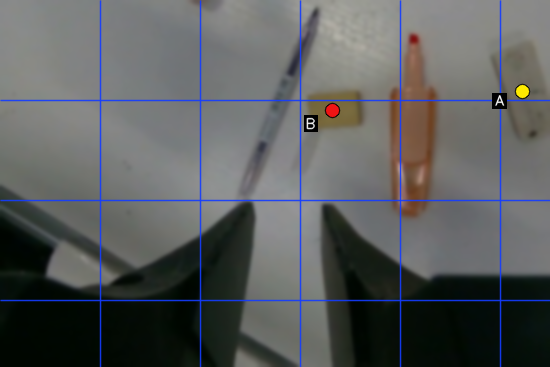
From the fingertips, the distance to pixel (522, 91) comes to 6.3 inches.
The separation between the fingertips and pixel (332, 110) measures 4.3 inches.
